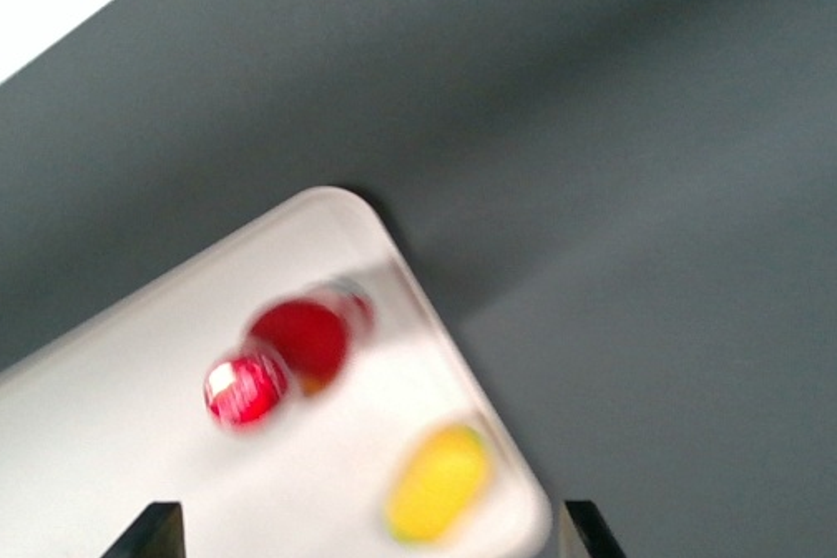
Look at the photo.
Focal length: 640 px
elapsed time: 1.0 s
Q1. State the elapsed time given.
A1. The elapsed time is 1.0 s.

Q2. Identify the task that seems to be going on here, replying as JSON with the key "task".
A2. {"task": "picking up or placing objects on a tray with a gripper"}

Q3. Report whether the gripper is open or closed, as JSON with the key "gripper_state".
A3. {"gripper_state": "open"}

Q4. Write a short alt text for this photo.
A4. A blurry view from above of red objects and a yellow object on a white tray resting on a dark grey surface.

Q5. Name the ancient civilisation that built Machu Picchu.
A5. Machu Picchu was built by the Inca civilisation.

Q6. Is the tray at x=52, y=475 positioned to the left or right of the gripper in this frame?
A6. left

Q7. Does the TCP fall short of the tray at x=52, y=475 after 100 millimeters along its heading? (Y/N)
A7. Y

